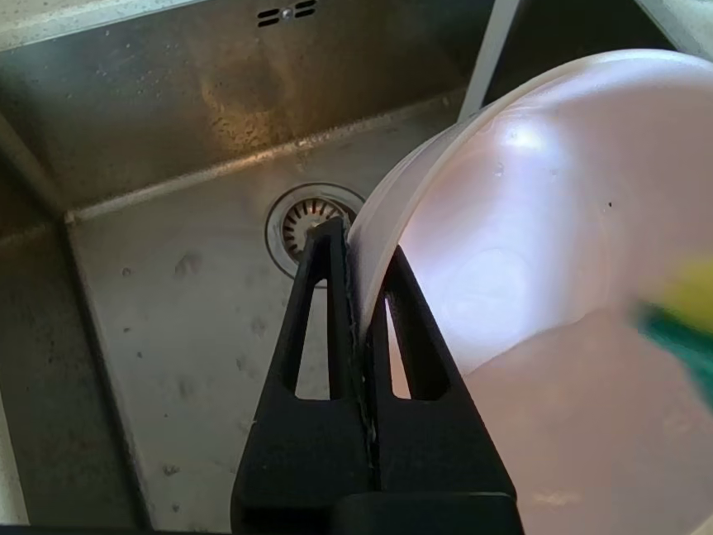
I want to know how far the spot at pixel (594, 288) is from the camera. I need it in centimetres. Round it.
From where the picture was taken, the spot at pixel (594, 288) is about 20 centimetres away.
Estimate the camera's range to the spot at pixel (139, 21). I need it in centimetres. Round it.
The depth of the spot at pixel (139, 21) is 36 centimetres.
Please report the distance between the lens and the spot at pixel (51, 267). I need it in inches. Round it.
The camera sees the spot at pixel (51, 267) at a depth of 17 inches.
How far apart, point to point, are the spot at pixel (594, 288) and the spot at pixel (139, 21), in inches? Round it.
The segment joining the spot at pixel (594, 288) and the spot at pixel (139, 21) has a length of 13 inches.
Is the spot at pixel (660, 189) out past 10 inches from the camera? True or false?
False.
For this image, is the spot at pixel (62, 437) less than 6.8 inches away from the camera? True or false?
False.
